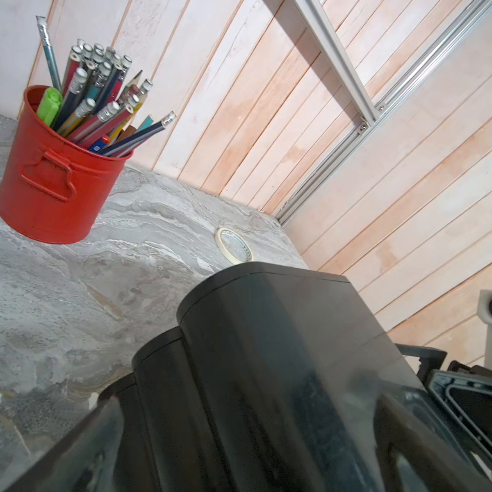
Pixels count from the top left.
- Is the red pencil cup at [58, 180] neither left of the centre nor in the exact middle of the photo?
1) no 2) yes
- 1
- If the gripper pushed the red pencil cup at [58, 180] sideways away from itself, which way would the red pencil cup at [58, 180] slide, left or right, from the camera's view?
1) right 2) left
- 2
